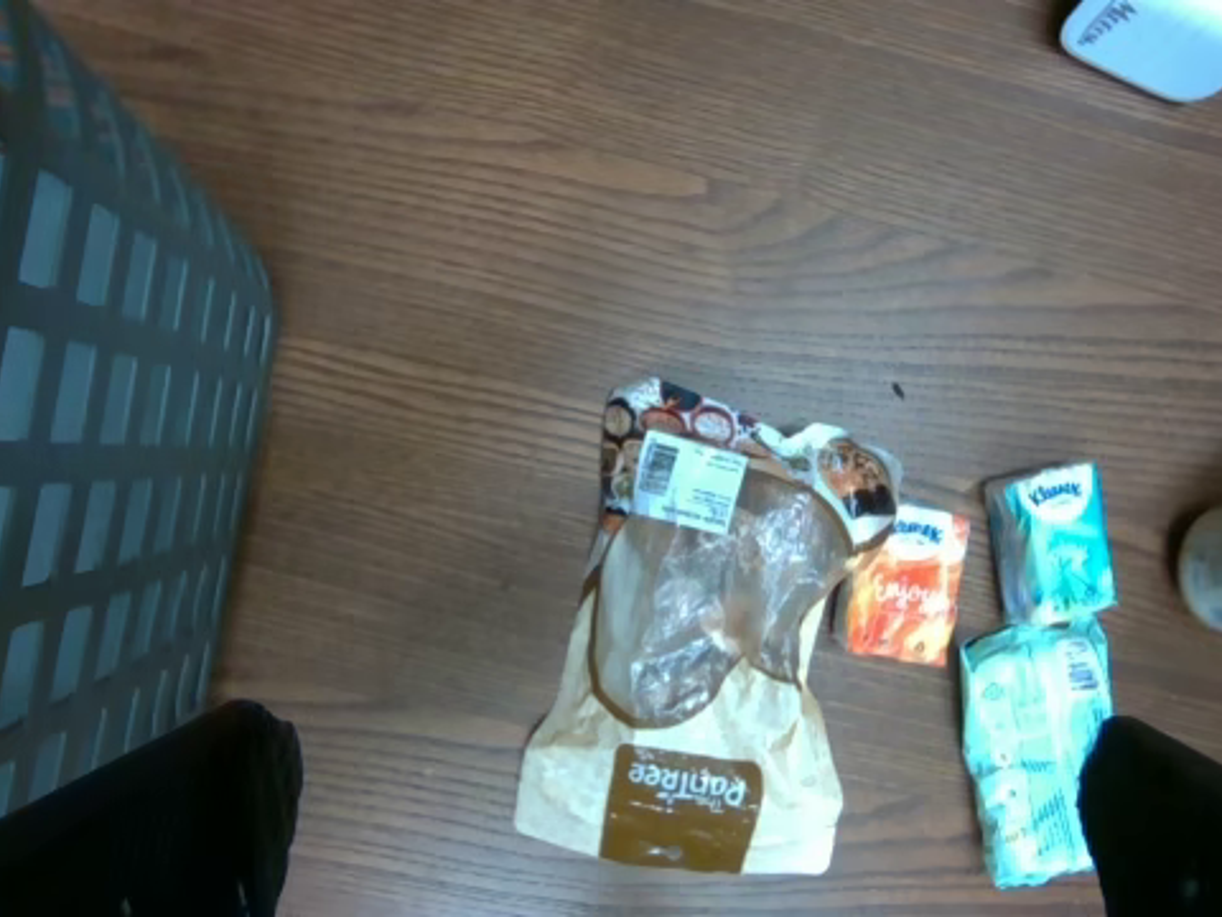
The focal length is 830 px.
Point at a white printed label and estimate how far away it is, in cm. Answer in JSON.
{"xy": [688, 482], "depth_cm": 37.7}
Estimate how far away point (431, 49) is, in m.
0.40
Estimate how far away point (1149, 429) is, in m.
0.43
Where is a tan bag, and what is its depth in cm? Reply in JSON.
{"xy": [675, 765], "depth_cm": 37.5}
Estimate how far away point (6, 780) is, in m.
0.22
